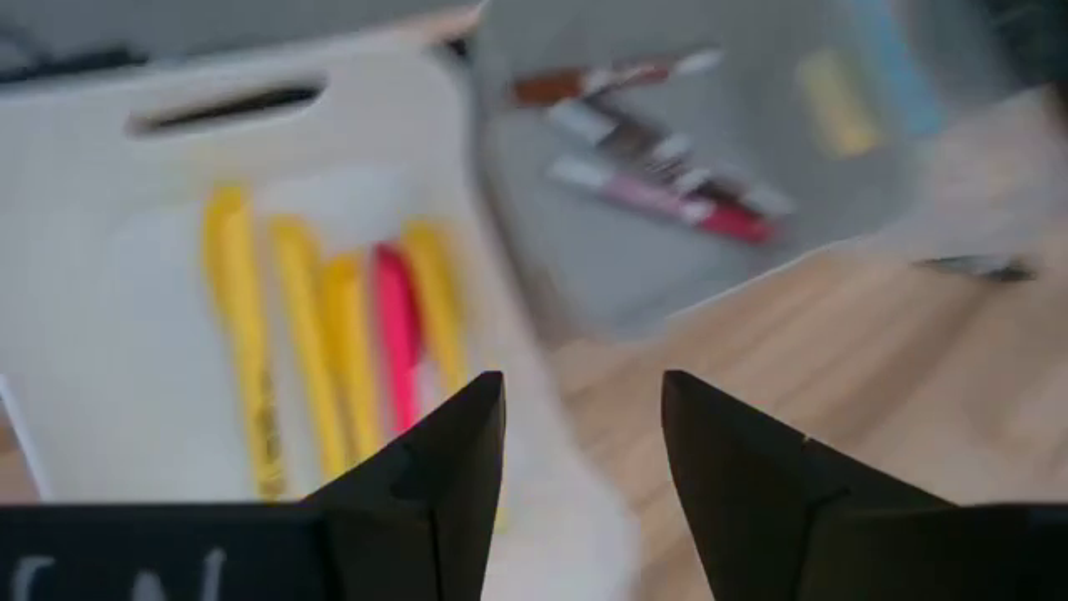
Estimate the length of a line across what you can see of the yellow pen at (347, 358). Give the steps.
Physical size ≈ 1.6 cm
Endpoints: (331, 360), (373, 355)
Size in the image = √((373 - 331)² + (360 - 355)²) = 42 px
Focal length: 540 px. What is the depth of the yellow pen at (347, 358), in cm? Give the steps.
Distance from the camera = focal length × physical size / size in the image = 540 × 1.6 / 42 = 20.6 cm
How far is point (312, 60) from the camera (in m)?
0.161
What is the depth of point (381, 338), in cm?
21.9
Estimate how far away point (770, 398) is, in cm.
30.5
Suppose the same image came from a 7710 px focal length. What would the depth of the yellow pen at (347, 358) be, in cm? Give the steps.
Distance from the camera = focal length × physical size / size in the image = 7710 × 1.6 / 42 = 293.7 cm
